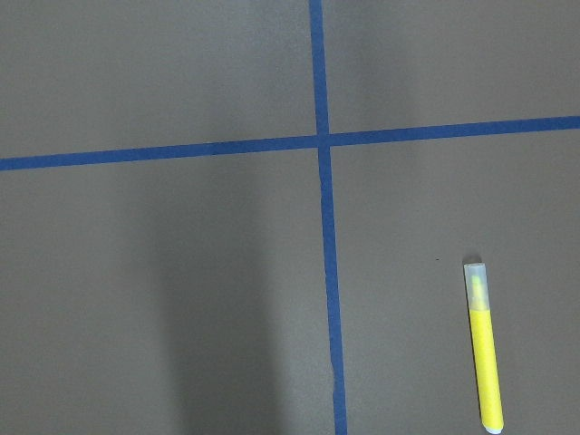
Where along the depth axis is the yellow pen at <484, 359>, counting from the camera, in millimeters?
The depth is 329 millimeters.

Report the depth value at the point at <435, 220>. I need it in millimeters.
About 336 millimeters.

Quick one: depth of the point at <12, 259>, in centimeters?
Its depth is about 35.5 centimeters.

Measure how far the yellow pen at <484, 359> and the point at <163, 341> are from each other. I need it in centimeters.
Close to 26.0 centimeters.

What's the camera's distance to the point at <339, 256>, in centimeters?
That's 34.1 centimeters.

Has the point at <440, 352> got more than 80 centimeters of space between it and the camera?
no

